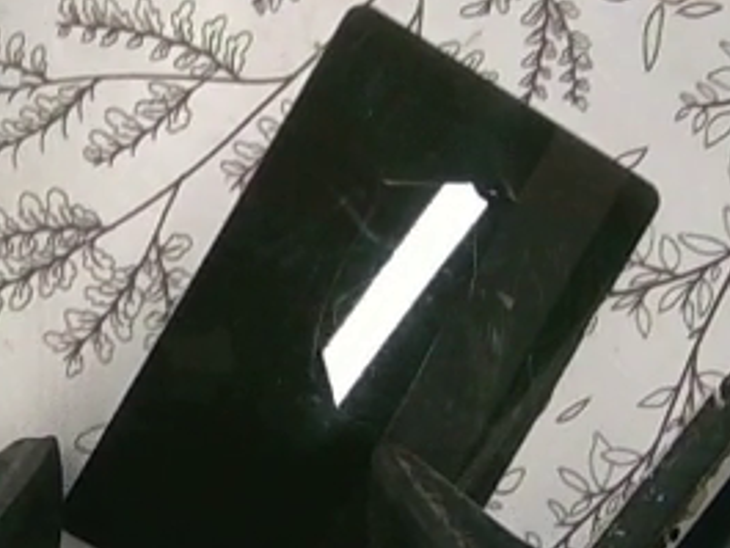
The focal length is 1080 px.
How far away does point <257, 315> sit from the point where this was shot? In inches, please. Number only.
6.0
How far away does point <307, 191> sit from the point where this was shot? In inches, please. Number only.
6.1
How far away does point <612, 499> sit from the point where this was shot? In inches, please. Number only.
6.5
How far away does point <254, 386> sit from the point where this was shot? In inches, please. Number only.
6.0
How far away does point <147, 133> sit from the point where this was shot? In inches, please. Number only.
5.8
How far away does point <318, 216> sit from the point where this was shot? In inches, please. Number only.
6.1
